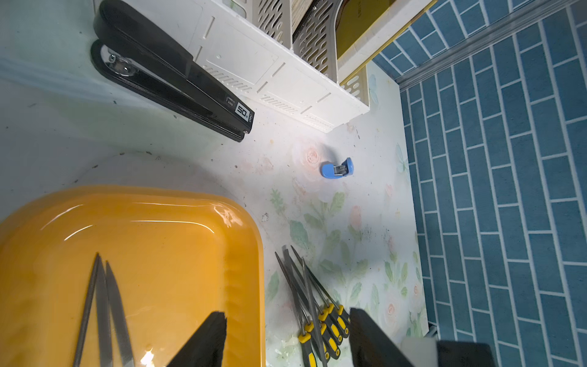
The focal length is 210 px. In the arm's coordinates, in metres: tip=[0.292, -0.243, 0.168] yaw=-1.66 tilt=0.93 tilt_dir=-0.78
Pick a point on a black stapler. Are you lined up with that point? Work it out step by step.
Black stapler: at (171, 73)
Going straight down, the gripper lands at: (188, 272)
Gap right in the image ≈ -0.042 m
Gap up in the image ≈ 0.166 m
Image right, in the arm's axes = (cos(yaw), sin(yaw)) = (cos(-1.66), sin(-1.66)) = (-0.089, -0.996)
Image up, in the arm's axes = (-sin(yaw), cos(yaw)) = (0.996, -0.089)
Move = gap right × image right + gap up × image up = -0.042 × (-0.089, -0.996) + 0.166 × (0.996, -0.089) = (0.169, 0.027) m
New position = tip + move = (0.292, -0.243) + (0.169, 0.027) = (0.461, -0.216) m
Length of the move = √(0.169² + 0.027²) = 0.171 m
Lined up (within 0.02 m)? 0.171 ≥ 0.02, so no
